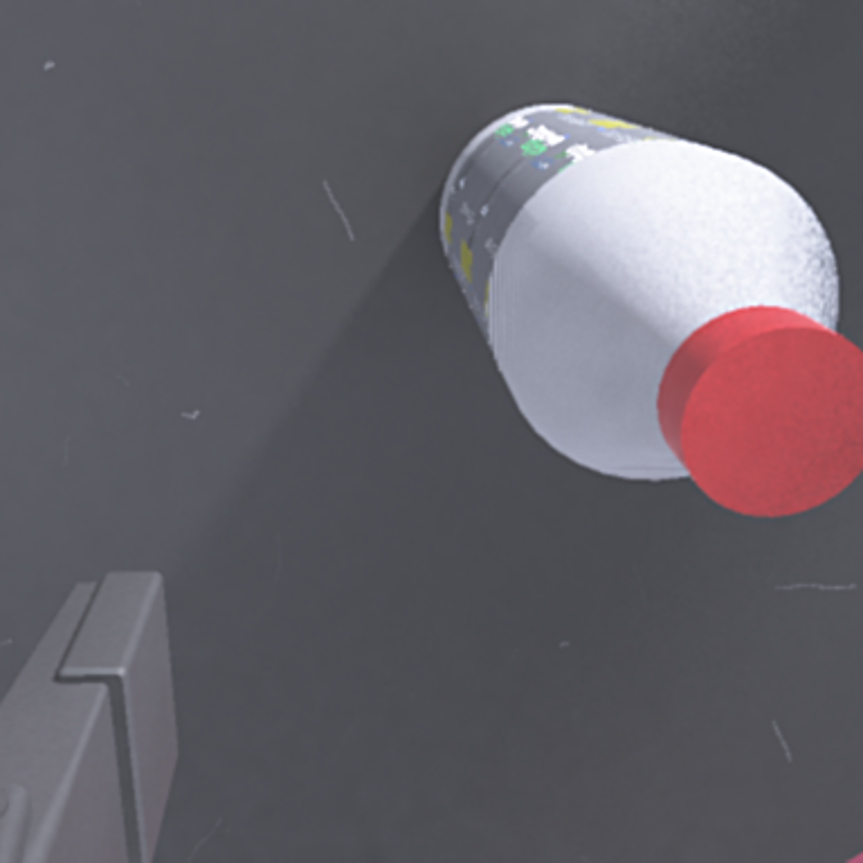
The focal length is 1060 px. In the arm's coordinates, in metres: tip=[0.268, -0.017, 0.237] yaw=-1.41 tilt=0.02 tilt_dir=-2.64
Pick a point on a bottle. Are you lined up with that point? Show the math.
Bottle: at (652, 300)
Spot straight below the gripper: (423, 265)
Error right in the image ≈ 0.027 m
Error up in the image ≈ 0.028 m (measured parallel to the ground, though from here the point appears below the landing spot)
Image right, in the arm's axes = (cos(yaw), sin(yaw)) = (cos(-1.41), sin(-1.41)) = (0.160, -0.987)
Image up, in the arm's axes = (-sin(yaw), cos(yaw)) = (0.987, 0.160)
Move = error right * image right + error up * image up = 0.027 * (0.160, -0.987) + 0.028 * (0.987, 0.160) = (0.032, -0.022) m
New position = tip + move = (0.268, -0.017) + (0.032, -0.022) = (0.300, -0.039) m
Length of the move = sqrt(0.032^2 + (-0.022)^2) = 0.039 m
Lined up (within 0.02 m)? 0.039 >= 0.02, so no
